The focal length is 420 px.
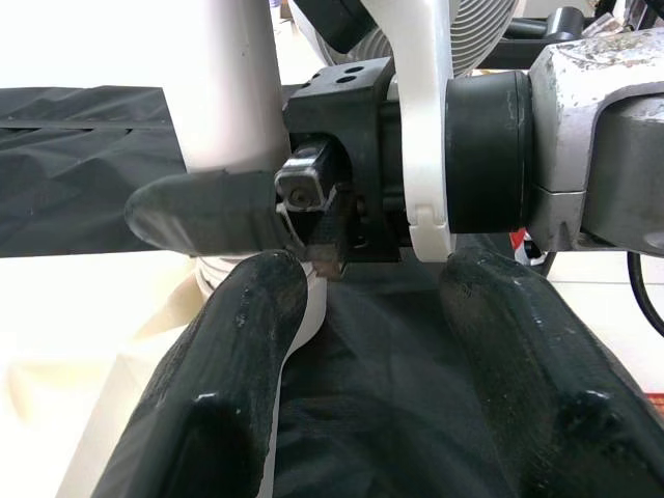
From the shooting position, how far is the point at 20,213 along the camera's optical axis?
26.3 cm

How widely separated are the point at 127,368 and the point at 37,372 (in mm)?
33

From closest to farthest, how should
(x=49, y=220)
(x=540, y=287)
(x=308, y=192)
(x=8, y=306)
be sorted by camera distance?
1. (x=540, y=287)
2. (x=308, y=192)
3. (x=8, y=306)
4. (x=49, y=220)

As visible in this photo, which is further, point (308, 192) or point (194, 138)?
point (194, 138)

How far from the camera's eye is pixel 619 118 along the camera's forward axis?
0.279 feet

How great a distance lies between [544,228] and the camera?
0.339ft

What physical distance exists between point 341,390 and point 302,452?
0.028m

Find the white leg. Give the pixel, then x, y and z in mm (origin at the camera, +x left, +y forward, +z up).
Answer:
(243, 93), at (27, 124, 46)

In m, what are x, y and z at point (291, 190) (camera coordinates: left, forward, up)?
(0.011, 0.100, 0.014)

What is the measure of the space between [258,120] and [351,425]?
0.110m

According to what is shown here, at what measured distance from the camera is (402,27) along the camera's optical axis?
8.8 cm

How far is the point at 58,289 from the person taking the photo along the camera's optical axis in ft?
0.599

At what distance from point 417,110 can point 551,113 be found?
2.9cm

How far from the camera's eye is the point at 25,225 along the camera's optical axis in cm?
25.3

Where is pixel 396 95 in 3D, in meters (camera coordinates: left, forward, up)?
(-0.016, 0.110, 0.040)

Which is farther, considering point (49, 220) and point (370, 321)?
point (49, 220)

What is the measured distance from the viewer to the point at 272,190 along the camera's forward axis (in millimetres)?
113

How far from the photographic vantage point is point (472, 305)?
3.42 inches
